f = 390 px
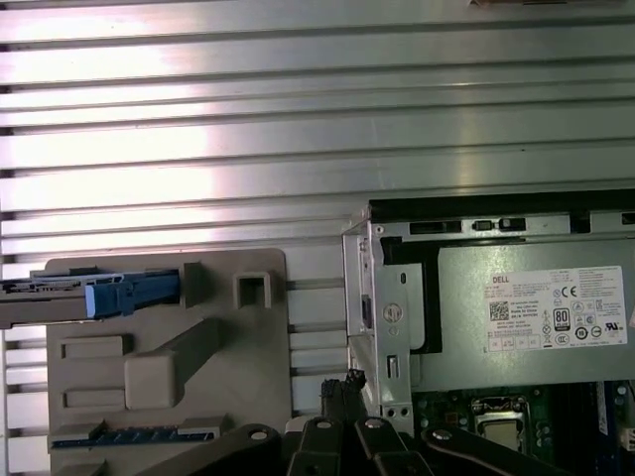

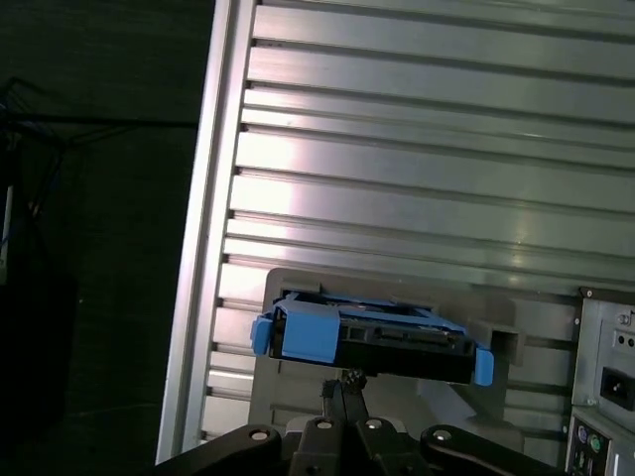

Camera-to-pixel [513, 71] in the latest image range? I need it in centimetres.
34.7
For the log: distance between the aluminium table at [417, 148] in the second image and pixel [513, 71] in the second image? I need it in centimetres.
11.1
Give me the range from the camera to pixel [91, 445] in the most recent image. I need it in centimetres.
113.1
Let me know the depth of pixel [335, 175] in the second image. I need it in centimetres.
34.9
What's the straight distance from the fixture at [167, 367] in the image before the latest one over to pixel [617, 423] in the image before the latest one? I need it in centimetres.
36.8
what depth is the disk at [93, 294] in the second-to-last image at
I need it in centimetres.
19.7
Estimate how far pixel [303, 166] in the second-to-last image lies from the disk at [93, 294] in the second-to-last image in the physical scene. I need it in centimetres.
21.8
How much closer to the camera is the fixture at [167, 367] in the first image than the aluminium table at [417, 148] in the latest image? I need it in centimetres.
13.1
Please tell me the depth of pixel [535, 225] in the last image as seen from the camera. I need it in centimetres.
34.3
